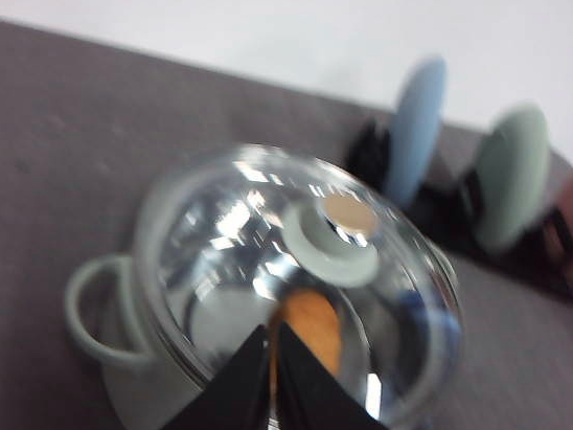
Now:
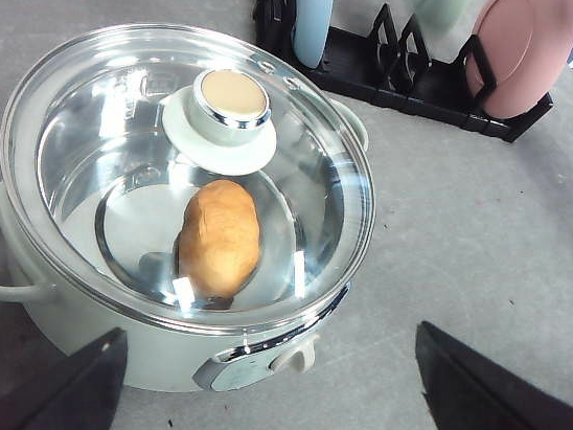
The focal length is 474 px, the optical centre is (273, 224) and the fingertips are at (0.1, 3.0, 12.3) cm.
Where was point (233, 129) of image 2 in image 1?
[345, 241]
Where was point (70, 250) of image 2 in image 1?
[175, 327]
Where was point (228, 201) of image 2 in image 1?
[315, 312]
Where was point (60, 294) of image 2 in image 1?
[155, 367]
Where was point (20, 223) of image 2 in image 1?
[140, 293]
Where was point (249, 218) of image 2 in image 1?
[332, 332]
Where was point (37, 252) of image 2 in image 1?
[148, 322]
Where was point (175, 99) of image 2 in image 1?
[292, 211]
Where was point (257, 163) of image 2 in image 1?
[357, 279]
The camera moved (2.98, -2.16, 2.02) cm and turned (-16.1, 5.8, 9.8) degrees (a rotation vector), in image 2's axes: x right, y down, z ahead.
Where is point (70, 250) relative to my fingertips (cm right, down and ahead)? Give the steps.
Same point in image 1: (175, 327)
Lens distortion: small
With the camera's turn undone = (175, 327) rotated by (16.1, -5.8, -9.8) degrees = (135, 213)
Parallax in x = 135 - 70 = 65 px
Pixels from centre = 135 - 273 = -138 px
Depth = (focal length × move right - pixels from centre × move ahead) / parallax = (474 × 2.98 - (-138) × 2.02) / 65 = (1412.52 - (-278.76)) / 65 = 1691.28 / 65 = 26.0 cm
Right of the camera = (x - centre x) × depth / focal length = (70 - 273) × 26.0 / 474 = -11.1 cm
Down from the camera = (y - centre y) × depth / focal length = (250 - 224) × 26.0 / 474 = 1.4 cm
Offset = (right, down, depth) - fingertips = (-11.1, 1.4, 26.0) - (0.1, 3.0, 12.3) = (-11.2, -1.6, 13.7) cm
Would closing now pinch that exact spot? no
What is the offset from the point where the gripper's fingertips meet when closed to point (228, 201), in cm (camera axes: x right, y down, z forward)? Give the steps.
Same point in image 1: (315, 312)
Lens distortion: small
With the camera's turn undone = (315, 312) rotated by (16.1, -5.8, -9.8) degrees = (269, 174)
Parallax in x = 269 - 228 = 41 px
Pixels from centre = 269 - 273 = -4 px
Depth = (focal length × move right - pixels from centre × move ahead) / parallax = (474 × 2.98 - (-4) × 2.02) / 41 = (1412.52 - (-8.08)) / 41 = 1420.6 / 41 = 34.6 cm
Right of the camera = (x - centre x) × depth / focal length = (228 - 273) × 34.6 / 474 = -3.3 cm
Down from the camera = (y - centre y) × depth / focal length = (201 - 224) × 34.6 / 474 = -1.7 cm
Offset = (right, down, depth) - fingertips = (-3.3, -1.7, 34.6) - (0.1, 3.0, 12.3) = (-3.4, -4.7, 22.3) cm
Would closing now pinch that exact spot? no
